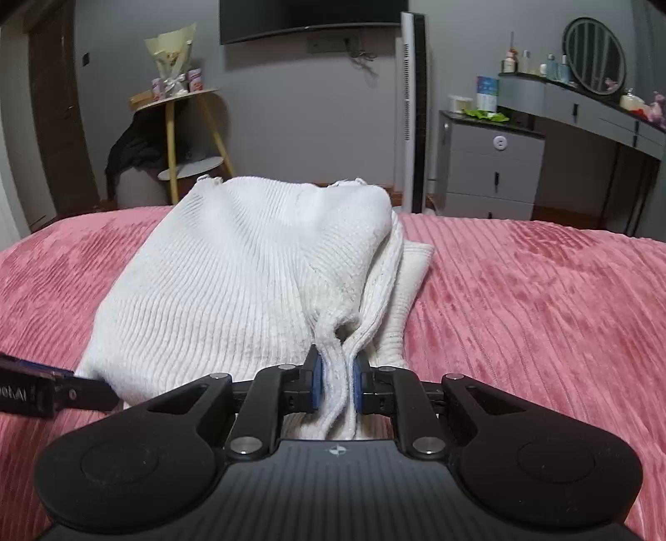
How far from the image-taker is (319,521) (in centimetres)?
3.7

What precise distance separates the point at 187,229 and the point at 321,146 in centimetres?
154.5

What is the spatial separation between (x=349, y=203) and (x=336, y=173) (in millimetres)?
1557

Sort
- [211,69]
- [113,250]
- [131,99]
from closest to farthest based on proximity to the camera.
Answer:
[113,250]
[131,99]
[211,69]

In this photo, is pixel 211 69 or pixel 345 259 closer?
pixel 345 259

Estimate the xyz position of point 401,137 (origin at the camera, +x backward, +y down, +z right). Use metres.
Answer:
(-1.446, -0.727, 0.322)

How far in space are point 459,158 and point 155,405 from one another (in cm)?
121.9

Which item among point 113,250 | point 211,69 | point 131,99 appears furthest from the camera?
point 211,69

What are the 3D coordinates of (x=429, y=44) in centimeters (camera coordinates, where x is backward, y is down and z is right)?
(-108.4, -108.7, 42.2)

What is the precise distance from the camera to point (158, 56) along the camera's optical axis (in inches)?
42.06

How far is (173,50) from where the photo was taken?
3.546 feet

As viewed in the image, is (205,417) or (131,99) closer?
(205,417)

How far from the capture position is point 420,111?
1.130 metres

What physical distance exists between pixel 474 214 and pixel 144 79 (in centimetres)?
211.6

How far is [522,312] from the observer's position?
8.15 inches

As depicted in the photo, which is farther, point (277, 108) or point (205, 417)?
point (277, 108)

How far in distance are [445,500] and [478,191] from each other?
49.77 inches

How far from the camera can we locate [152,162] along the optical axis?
1459mm

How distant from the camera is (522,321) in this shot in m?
0.198

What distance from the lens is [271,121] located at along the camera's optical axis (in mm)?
1544

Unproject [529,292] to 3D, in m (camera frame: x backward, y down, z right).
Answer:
(-0.224, 0.010, 0.160)

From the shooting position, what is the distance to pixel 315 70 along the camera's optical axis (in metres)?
1.341

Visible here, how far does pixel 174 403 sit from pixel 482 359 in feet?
0.561
